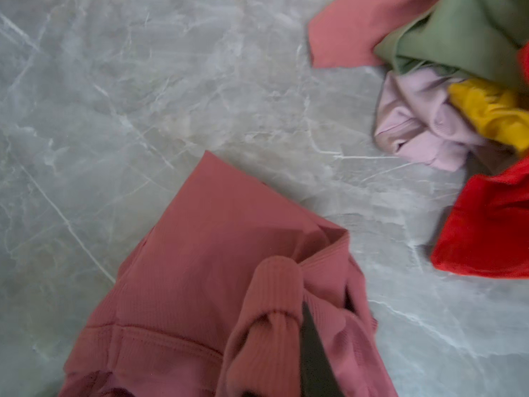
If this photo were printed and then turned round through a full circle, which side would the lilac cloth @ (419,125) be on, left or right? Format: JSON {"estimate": "right"}
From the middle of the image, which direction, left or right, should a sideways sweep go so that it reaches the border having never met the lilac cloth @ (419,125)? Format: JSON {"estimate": "left"}
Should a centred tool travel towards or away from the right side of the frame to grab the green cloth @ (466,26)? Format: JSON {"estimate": "towards"}
